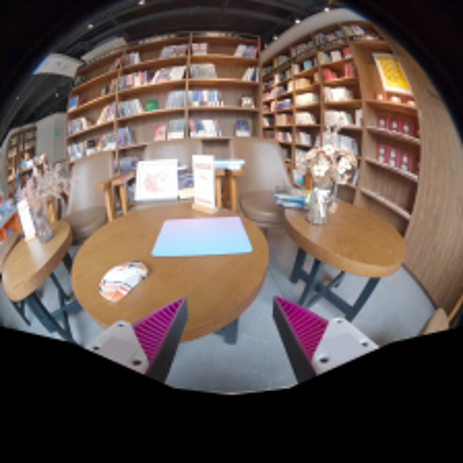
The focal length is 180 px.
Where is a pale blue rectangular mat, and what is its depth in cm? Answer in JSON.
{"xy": [203, 236], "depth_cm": 51.7}
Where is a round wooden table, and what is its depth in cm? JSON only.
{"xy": [207, 280], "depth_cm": 36.9}
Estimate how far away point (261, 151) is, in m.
1.269
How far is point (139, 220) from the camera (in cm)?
60.9
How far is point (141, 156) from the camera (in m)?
1.934
